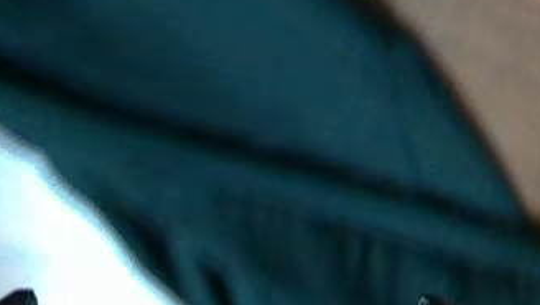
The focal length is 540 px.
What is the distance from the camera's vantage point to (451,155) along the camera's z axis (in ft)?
0.61

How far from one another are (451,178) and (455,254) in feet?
0.11

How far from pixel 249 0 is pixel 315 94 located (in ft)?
0.12

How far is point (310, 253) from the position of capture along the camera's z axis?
0.21 m

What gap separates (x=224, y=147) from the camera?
19.5 cm

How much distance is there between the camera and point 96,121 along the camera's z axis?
7.69 inches

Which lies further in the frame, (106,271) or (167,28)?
(106,271)

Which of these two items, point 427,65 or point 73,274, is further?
point 73,274

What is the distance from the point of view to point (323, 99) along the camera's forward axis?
0.596 feet

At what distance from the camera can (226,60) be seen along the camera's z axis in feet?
0.58

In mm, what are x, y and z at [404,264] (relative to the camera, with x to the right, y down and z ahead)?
(51, 43, 213)

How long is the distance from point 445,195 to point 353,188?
3.2cm

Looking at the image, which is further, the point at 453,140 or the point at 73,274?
the point at 73,274

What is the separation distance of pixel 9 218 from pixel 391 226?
0.523ft

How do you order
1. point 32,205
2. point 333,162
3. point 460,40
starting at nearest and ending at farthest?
point 460,40 → point 333,162 → point 32,205

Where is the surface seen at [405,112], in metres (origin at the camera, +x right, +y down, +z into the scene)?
(0.045, -0.013, 0.181)

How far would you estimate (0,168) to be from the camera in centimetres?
21.2

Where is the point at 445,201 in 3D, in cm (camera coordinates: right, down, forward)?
(6.2, 1.7, 19.5)

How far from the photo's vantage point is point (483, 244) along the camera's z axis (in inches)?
7.94

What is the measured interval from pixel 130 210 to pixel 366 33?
0.12m

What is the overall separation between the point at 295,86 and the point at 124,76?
0.197 ft

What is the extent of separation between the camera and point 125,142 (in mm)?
198

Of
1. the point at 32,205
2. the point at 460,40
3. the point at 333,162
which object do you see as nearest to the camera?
the point at 460,40
